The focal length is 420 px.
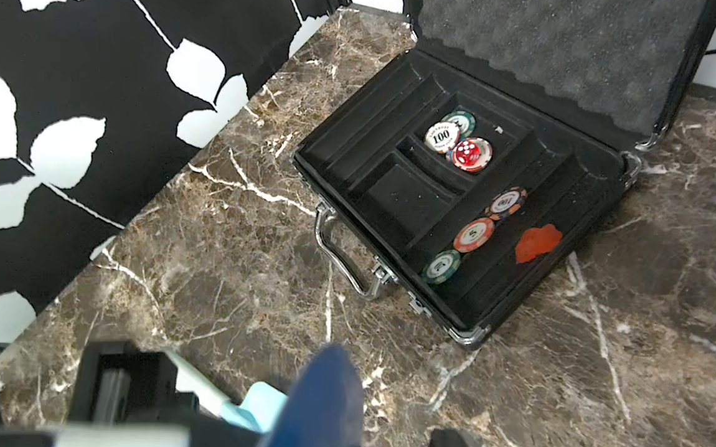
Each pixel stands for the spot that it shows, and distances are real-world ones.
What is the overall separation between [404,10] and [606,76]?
0.352 meters

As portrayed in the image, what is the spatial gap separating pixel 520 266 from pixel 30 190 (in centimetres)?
60.3

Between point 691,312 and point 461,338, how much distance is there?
16.7 cm

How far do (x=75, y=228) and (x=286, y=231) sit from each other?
13.57 inches

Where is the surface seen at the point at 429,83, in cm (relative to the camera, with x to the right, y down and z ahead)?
(8.5, -15.6, 49.3)

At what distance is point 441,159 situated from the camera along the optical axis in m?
0.434

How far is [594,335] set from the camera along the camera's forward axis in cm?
32.7

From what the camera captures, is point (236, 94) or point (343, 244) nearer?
point (343, 244)

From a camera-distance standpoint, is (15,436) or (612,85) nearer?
(15,436)

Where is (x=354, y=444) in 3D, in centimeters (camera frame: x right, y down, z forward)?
(-0.1, 4.9, 10.1)

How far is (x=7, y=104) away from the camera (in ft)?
1.608

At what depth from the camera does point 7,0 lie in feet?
1.477

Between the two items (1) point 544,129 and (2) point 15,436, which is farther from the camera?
(1) point 544,129

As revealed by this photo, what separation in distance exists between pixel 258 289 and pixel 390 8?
45.3 centimetres

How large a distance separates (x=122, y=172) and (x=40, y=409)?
0.984 ft

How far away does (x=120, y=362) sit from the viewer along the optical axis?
5.76 inches

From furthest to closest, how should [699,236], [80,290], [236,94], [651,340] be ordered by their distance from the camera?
[236,94], [80,290], [699,236], [651,340]

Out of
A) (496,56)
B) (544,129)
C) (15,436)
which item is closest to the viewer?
(15,436)

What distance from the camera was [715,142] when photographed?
364mm

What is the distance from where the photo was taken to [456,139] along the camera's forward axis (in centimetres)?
44.4

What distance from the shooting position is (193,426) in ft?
0.446

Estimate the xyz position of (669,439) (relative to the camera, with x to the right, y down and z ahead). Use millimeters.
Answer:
(205, 132, 283)

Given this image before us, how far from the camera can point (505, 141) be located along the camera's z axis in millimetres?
427
